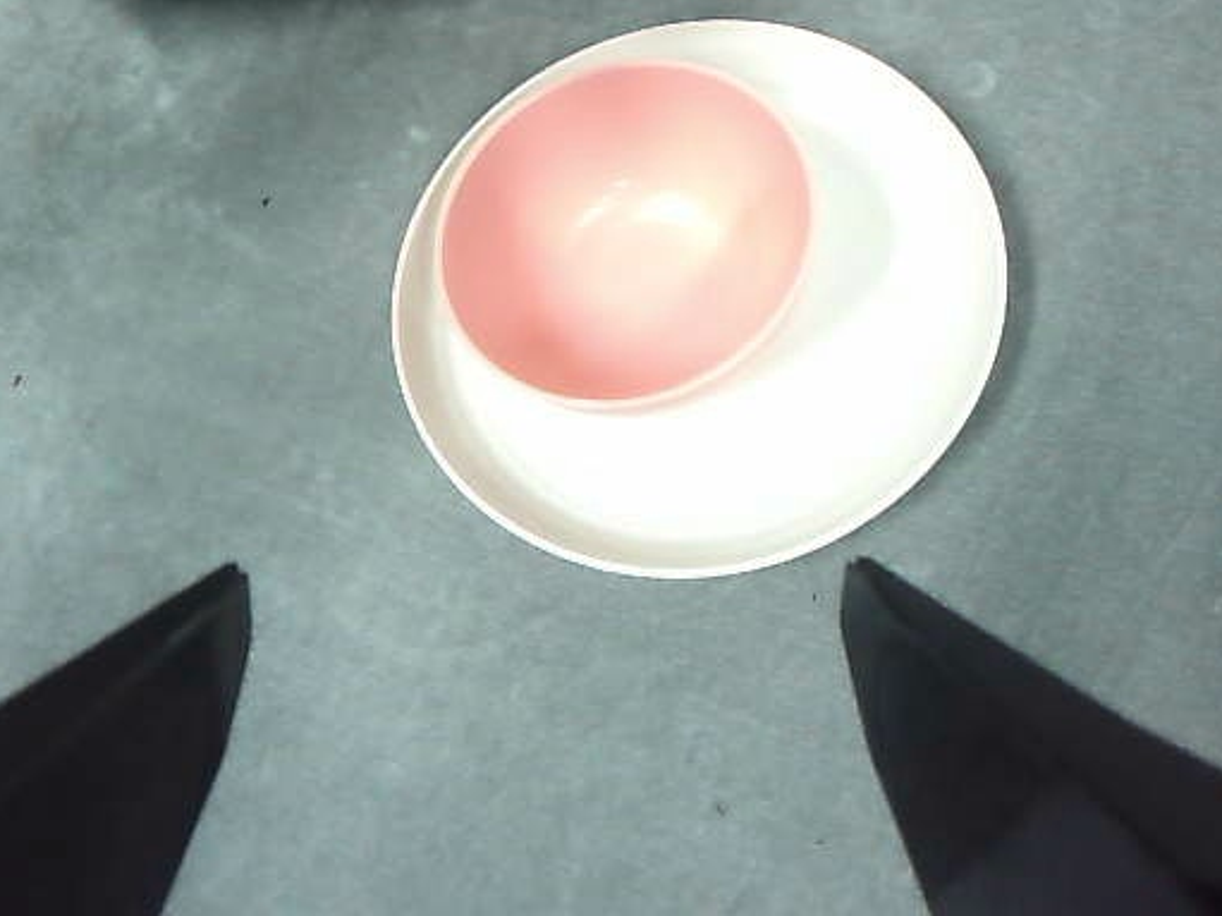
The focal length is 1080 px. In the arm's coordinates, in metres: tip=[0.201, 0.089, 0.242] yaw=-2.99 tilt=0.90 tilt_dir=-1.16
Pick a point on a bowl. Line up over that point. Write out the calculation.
Bowl: pixel (622, 235)
Where the gripper would land: (773, 788)
Error right in the image ≈ -0.037 m
Error up in the image ≈ 0.190 m
Image right, in the arm's axes = (cos(yaw), sin(yaw)) = (cos(-2.99), sin(-2.99)) = (-0.989, -0.151)
Image up, in the arm's axes = (-sin(yaw), cos(yaw)) = (0.151, -0.989)
Move = error right × image right + error up × image up = -0.037 × (-0.989, -0.151) + 0.190 × (0.151, -0.989) = (0.065, -0.182) m
New position = tip + move = (0.201, 0.089) + (0.065, -0.182) = (0.266, -0.093) m
Distance to move = √(0.065² + (-0.182)²) = 0.193 m
Lined up before moving (within 0.02 m)? 0.193 ≥ 0.02, so no
